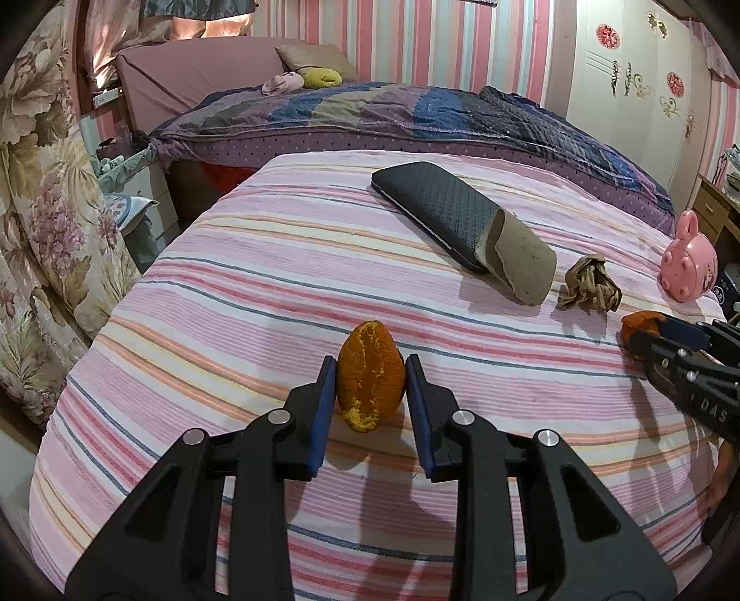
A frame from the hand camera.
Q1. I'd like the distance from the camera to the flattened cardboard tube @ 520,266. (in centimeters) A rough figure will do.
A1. The depth is 16 cm.

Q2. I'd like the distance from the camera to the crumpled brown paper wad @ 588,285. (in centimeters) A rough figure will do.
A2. The depth is 15 cm.

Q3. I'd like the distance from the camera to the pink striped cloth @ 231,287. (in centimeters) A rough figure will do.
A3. The depth is 18 cm.

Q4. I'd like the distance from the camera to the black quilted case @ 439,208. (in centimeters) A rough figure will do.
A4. The depth is 23 cm.

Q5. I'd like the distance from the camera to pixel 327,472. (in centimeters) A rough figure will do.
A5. The depth is 10 cm.

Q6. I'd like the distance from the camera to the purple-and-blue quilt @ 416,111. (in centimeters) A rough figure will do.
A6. The depth is 71 cm.

